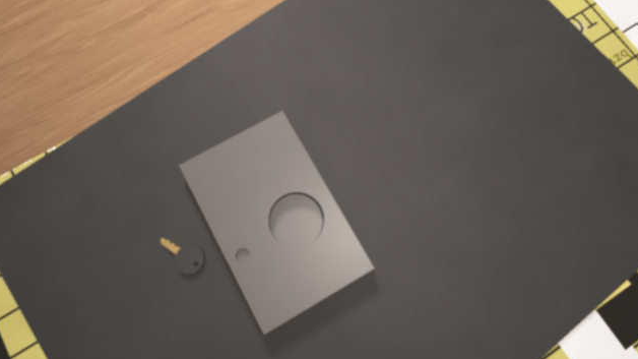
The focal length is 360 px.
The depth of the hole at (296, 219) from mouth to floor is 1cm.
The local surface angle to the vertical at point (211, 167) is 90°.
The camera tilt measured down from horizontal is 78°.
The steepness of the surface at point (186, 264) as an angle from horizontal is 0°.
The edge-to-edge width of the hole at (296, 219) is 5cm.
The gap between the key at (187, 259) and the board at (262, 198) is 2cm.
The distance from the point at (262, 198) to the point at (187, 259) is 9cm.
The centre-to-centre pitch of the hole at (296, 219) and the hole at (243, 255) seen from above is 6cm.
